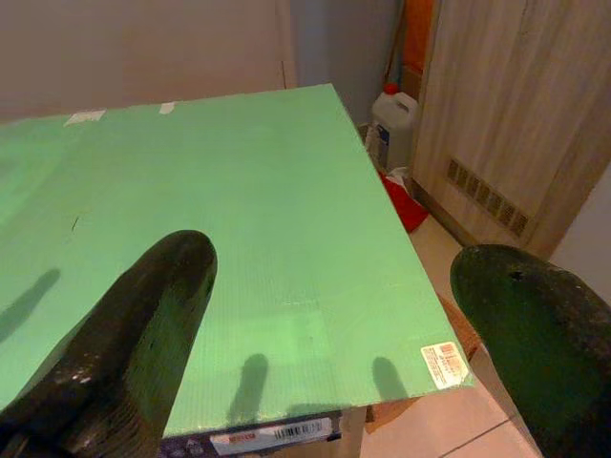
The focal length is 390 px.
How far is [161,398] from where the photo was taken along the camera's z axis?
72 millimetres

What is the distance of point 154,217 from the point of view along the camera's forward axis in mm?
366

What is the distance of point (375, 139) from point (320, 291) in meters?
0.920

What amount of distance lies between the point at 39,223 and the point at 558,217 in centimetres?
79.3

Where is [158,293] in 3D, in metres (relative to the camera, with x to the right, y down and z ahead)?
(-0.027, 0.012, 0.071)

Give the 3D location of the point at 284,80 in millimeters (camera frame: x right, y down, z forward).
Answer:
(-52, -400, 1059)

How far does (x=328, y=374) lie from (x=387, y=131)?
91.7 cm

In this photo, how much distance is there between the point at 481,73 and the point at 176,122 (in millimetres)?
593

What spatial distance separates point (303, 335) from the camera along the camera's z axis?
0.260 meters

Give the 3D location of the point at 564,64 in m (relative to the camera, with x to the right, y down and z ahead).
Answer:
(0.409, -0.254, 0.599)

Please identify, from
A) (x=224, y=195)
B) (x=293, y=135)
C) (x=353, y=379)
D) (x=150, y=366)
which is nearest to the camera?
(x=150, y=366)

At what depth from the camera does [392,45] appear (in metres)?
1.068

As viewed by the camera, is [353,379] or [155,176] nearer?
[353,379]

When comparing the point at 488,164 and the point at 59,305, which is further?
the point at 488,164

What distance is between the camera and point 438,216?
1007mm

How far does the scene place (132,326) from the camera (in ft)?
0.205

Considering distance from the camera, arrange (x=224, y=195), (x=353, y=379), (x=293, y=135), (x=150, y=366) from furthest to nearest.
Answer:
(x=293, y=135) → (x=224, y=195) → (x=353, y=379) → (x=150, y=366)

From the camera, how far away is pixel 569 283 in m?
0.072

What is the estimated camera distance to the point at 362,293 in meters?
0.282

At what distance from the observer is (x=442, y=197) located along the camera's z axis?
968mm

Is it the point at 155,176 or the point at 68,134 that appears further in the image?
the point at 68,134

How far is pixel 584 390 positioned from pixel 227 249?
0.934 ft

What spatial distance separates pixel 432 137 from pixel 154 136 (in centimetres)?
67.5
